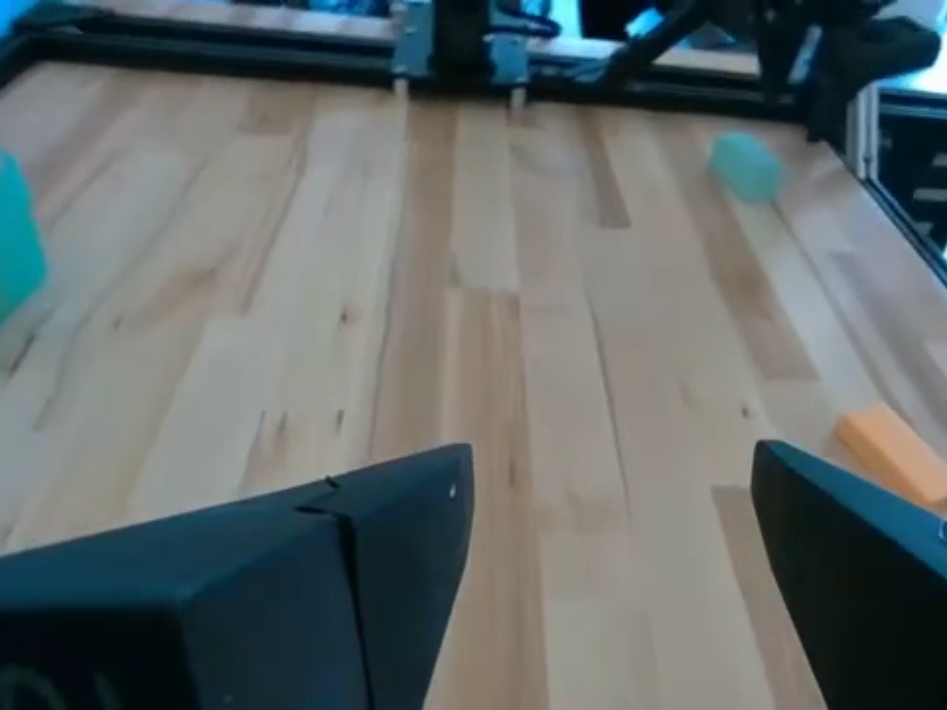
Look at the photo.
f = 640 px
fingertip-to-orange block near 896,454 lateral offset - right 0.166 metres
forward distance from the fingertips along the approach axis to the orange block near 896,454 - 0.199 metres
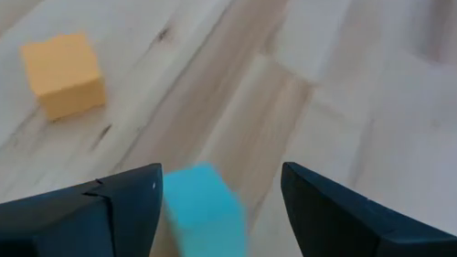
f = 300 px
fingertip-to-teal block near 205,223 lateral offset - left 0.006 metres
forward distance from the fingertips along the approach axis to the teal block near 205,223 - 0.012 metres
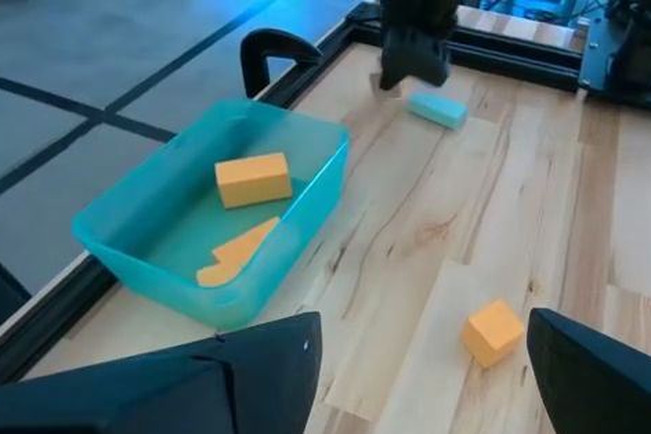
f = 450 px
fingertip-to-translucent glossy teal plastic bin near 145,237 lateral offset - left 0.199 metres
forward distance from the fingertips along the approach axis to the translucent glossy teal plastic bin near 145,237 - 0.236 metres
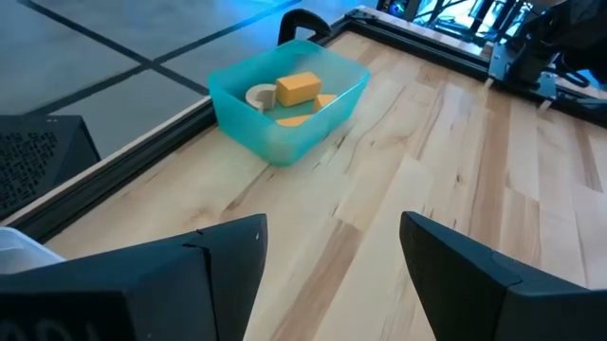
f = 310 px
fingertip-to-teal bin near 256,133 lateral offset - left 0.065 metres
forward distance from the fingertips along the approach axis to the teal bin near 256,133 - 0.230 metres
